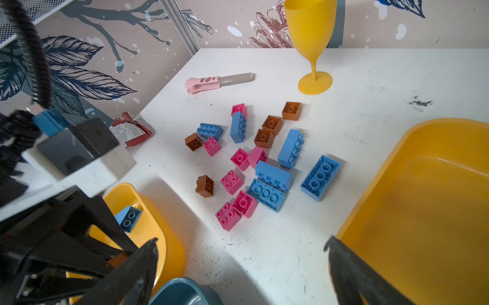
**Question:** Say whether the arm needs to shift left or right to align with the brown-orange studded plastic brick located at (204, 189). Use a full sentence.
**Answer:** Relative to the gripper, the brown-orange studded plastic brick located at (204, 189) is on the left.

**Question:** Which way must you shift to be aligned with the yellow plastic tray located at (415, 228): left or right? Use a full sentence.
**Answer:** To line up with the yellow plastic tray located at (415, 228), the gripper must shift right.

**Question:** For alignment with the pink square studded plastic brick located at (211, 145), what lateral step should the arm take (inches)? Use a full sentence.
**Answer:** Lining my fingers up with the pink square studded plastic brick located at (211, 145) takes a sideways move of 2.8 inches to the left.

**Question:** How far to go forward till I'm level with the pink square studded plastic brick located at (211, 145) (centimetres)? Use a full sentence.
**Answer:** Looking down the gripper's axis, the fingertips are behind the pink square studded plastic brick located at (211, 145) by 30.2 centimetres.

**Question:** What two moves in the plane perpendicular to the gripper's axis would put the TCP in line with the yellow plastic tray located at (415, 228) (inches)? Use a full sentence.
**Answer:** The in-plane displacement from the gripper axis to the yellow plastic tray located at (415, 228) amounts to 8.4 inches to the right and 3.5 inches down.

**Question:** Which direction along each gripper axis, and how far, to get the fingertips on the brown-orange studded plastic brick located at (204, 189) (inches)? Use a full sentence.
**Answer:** In the end effector's own frame, reaching the brown-orange studded plastic brick located at (204, 189) takes a move of 2.8 inches to the left, 4.9 inches down and 7.8 inches forward.

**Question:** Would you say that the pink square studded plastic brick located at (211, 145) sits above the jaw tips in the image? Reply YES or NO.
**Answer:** YES.

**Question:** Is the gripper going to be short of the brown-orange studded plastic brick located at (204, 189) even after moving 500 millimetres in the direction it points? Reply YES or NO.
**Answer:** NO

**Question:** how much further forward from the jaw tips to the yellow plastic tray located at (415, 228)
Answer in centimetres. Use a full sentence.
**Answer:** The along-axis distance from the fingertips to the yellow plastic tray located at (415, 228) works out to 8.4 centimetres.

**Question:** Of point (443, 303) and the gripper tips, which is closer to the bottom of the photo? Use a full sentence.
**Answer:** Point (443, 303) is nearer the bottom of the photo than the gripper tips.

